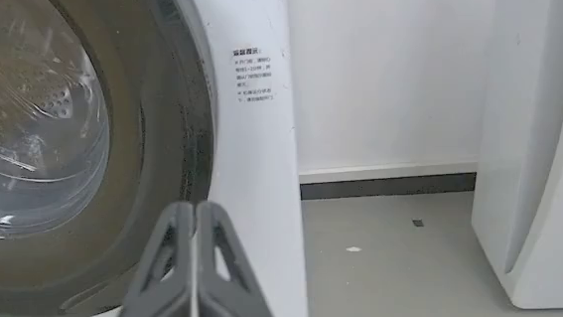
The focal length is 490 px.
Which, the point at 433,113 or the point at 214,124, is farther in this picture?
the point at 433,113

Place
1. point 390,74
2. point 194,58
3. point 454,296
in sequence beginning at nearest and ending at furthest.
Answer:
1. point 194,58
2. point 454,296
3. point 390,74

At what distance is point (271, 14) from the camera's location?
0.387m

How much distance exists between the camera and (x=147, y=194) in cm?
41.7

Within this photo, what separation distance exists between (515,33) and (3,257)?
26.56 inches

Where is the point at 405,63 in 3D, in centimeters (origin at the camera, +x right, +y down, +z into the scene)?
(21.4, -16.8, 93.4)

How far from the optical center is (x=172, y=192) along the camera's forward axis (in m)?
0.408

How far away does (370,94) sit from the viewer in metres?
0.961

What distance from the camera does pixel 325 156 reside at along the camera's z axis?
1.025m

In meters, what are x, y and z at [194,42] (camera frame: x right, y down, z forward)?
(-0.061, -0.082, 0.342)

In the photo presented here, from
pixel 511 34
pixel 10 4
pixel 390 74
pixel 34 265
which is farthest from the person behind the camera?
pixel 390 74

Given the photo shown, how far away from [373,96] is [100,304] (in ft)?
2.160

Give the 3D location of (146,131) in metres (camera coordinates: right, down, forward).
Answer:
(-0.110, -0.023, 0.391)

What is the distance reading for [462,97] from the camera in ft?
3.174

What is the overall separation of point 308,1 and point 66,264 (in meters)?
0.617

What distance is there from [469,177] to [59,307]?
2.740ft

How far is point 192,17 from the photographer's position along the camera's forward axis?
13.93 inches

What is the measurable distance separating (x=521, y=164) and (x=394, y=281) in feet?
0.922

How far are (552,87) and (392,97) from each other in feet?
1.152

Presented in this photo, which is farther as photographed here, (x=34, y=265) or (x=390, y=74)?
(x=390, y=74)

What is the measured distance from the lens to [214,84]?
39.1cm

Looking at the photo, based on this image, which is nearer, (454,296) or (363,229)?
(454,296)

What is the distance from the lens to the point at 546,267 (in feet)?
2.388
